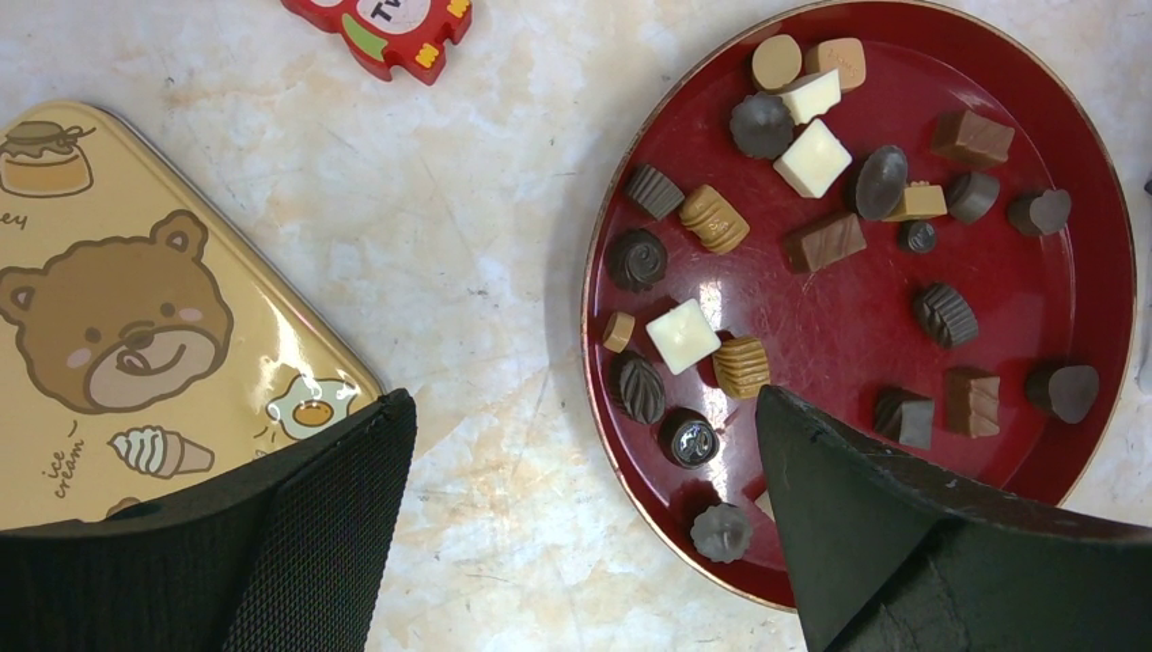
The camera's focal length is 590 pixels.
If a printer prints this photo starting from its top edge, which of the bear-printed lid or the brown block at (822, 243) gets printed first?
The brown block.

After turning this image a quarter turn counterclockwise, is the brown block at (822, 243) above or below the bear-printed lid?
Above.

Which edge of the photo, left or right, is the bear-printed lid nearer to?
Left.

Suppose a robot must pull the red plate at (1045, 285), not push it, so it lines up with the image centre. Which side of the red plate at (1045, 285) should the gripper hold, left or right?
Left.

